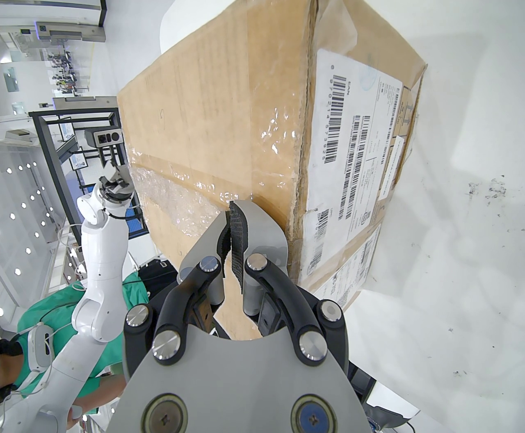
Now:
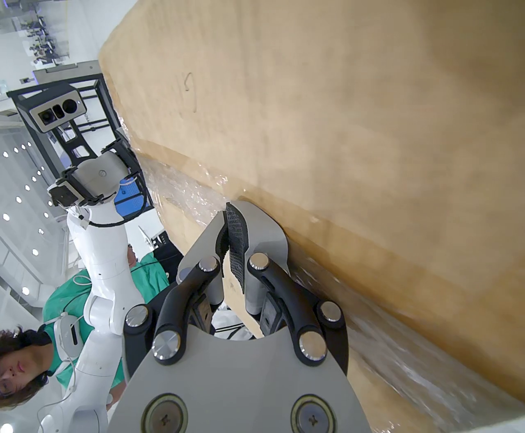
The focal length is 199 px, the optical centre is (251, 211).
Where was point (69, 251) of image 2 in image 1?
[52, 274]
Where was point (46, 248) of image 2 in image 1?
[30, 269]
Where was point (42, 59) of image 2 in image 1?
[63, 89]
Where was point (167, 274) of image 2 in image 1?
[148, 293]
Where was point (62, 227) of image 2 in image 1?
[50, 249]
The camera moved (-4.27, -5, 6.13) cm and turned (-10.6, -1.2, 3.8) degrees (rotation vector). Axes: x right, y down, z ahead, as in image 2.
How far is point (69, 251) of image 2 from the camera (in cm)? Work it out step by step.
In image 1: (52, 274)
Lens distortion: too large to triangulate
Depth ~ 475.7 cm
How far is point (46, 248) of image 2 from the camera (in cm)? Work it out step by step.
In image 1: (30, 269)
Lens distortion: too large to triangulate
Depth ~ 424.8 cm
